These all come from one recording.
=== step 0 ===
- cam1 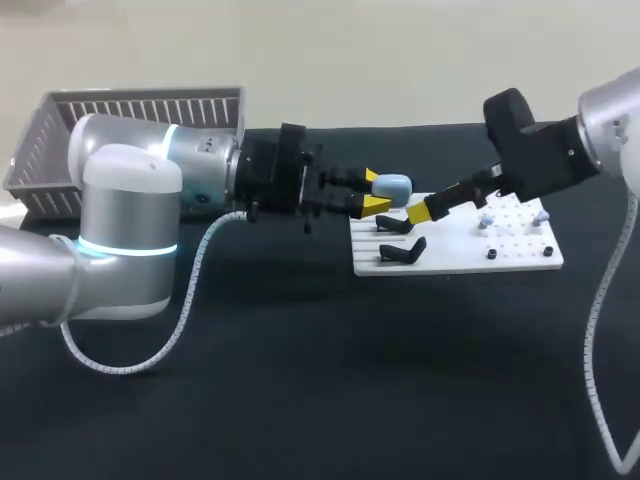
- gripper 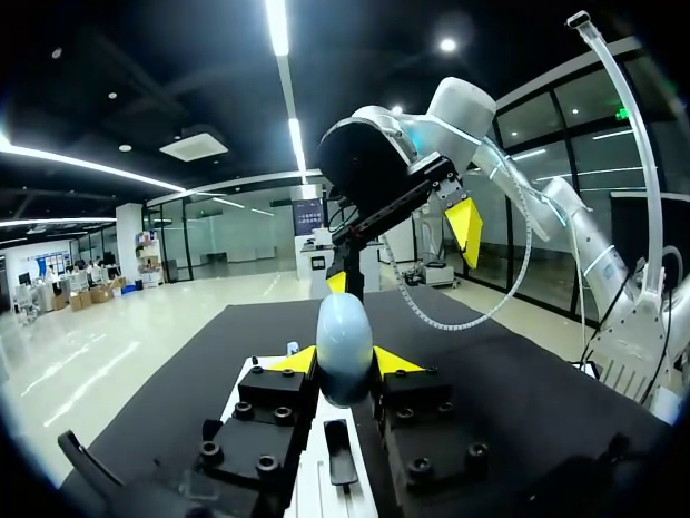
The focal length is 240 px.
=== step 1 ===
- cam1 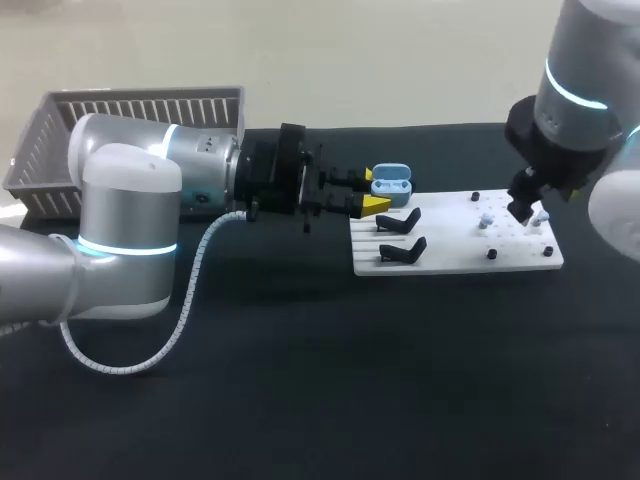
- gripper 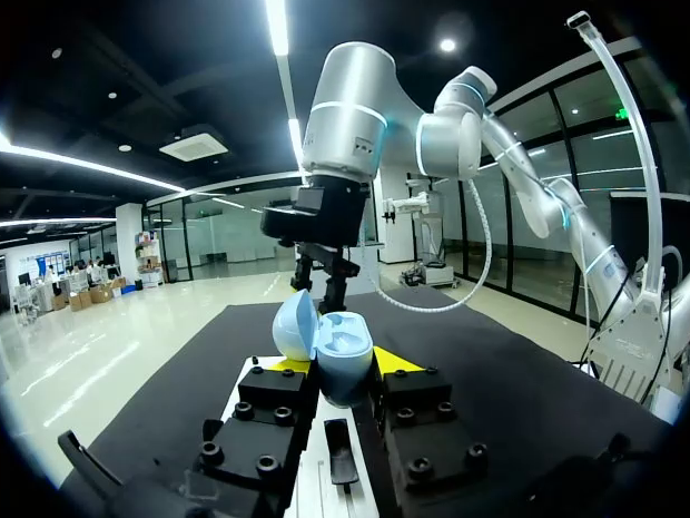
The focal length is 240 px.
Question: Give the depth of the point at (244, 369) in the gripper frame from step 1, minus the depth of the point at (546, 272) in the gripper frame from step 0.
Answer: -1.51 metres.

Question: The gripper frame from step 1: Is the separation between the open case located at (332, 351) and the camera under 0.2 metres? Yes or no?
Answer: Yes.

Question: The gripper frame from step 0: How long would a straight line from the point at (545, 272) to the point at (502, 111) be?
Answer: 1.89 metres.

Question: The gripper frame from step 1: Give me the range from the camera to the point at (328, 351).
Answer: 0.10 metres.

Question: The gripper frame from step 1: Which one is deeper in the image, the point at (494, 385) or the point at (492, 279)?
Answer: The point at (492, 279).

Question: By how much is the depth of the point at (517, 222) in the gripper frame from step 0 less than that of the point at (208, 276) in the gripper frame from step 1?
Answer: 2.48 metres.

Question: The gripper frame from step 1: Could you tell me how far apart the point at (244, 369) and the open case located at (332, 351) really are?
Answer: 0.33 metres.

